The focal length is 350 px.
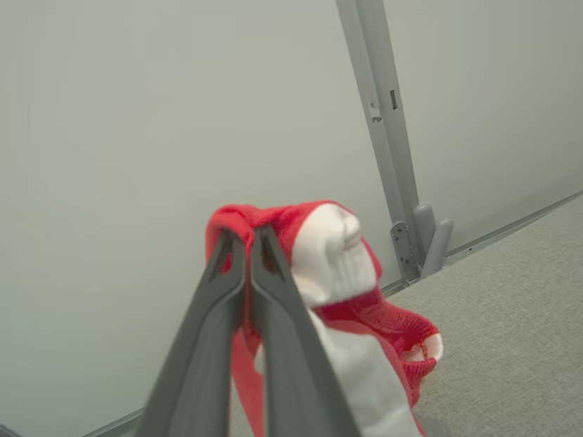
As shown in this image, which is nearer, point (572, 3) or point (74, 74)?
point (74, 74)

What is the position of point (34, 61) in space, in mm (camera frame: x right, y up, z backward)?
(-281, 175, -331)

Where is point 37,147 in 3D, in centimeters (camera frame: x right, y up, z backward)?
(-30.4, 8.7, -36.8)

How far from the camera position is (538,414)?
0.957 ft

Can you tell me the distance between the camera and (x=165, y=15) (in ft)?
1.168

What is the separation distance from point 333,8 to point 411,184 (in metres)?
0.285

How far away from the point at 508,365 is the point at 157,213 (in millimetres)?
417

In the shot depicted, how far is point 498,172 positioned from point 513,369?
394 mm

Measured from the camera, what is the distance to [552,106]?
59.7cm

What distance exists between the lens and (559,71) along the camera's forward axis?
1.868ft

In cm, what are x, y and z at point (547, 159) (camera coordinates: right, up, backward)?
(44.2, 10.4, -65.2)

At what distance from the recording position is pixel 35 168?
14.82 inches

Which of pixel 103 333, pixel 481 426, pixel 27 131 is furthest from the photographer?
pixel 103 333

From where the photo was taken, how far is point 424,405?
319 mm

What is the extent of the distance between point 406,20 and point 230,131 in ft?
0.873

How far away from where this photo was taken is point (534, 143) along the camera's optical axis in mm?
622

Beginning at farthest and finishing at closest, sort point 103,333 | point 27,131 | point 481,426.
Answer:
point 103,333 > point 27,131 > point 481,426

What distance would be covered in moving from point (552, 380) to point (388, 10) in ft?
1.393

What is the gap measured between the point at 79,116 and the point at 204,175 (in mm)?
169

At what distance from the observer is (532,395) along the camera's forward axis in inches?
11.95

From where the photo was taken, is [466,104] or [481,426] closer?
[481,426]

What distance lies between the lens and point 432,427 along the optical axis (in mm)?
304
